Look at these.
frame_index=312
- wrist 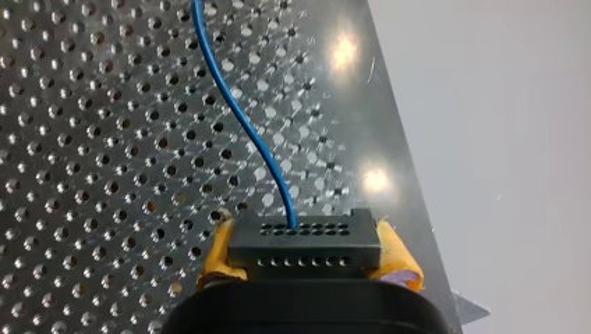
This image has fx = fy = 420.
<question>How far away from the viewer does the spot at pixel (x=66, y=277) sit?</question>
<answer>Looks like 11.2 inches.</answer>
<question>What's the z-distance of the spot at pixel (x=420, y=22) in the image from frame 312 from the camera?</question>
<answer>Approximately 12.6 inches.</answer>
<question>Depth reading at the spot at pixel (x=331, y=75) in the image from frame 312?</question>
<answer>12.1 inches or so.</answer>
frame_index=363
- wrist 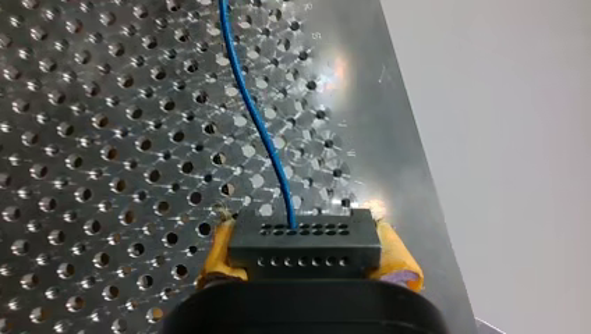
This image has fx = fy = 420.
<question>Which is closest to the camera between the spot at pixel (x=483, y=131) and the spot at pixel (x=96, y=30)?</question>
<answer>Going with the spot at pixel (x=96, y=30).</answer>
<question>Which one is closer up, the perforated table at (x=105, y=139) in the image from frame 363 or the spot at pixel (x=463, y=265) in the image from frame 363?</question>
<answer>The perforated table at (x=105, y=139) in the image from frame 363, I think.</answer>
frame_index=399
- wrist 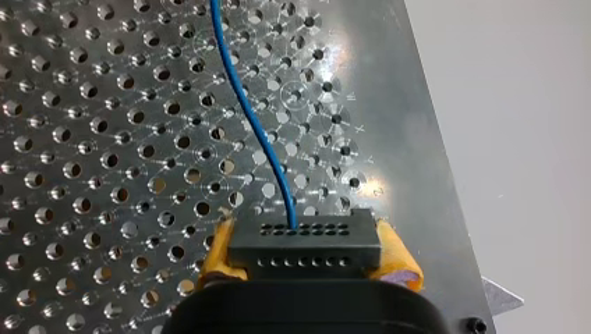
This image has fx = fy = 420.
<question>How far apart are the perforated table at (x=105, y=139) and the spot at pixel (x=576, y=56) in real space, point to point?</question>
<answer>Around 12.0 inches.</answer>
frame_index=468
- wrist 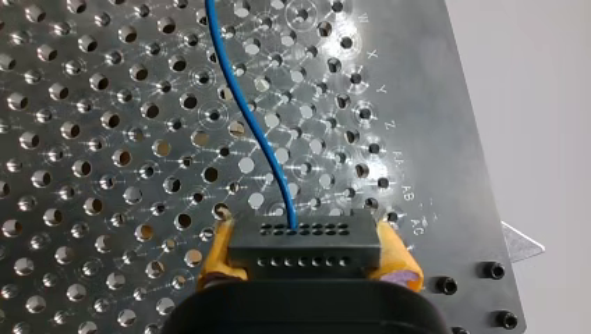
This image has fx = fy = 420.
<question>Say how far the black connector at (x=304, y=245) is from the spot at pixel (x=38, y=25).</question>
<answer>They're about 7.5 inches apart.</answer>
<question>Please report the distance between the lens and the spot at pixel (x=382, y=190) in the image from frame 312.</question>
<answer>Roughly 12.3 inches from the viewpoint.</answer>
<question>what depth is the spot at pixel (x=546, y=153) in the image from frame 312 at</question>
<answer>Maybe 13.2 inches.</answer>
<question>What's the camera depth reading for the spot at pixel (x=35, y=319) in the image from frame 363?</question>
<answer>9.4 inches, roughly.</answer>
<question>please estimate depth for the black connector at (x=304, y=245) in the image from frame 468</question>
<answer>4.3 inches, roughly.</answer>
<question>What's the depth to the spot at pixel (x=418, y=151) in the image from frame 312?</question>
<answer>Approximately 12.7 inches.</answer>
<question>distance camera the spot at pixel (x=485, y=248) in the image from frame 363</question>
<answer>It's about 11.6 inches away.</answer>
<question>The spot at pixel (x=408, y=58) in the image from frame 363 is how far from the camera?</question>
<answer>Looks like 11.3 inches.</answer>
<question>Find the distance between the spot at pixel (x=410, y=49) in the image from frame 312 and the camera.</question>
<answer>About 12.6 inches from the camera.</answer>
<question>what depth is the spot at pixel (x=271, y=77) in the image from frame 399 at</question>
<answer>Looks like 9.7 inches.</answer>
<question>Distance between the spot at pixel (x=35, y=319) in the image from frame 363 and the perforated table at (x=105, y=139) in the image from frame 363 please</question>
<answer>Just about 4.3 inches.</answer>
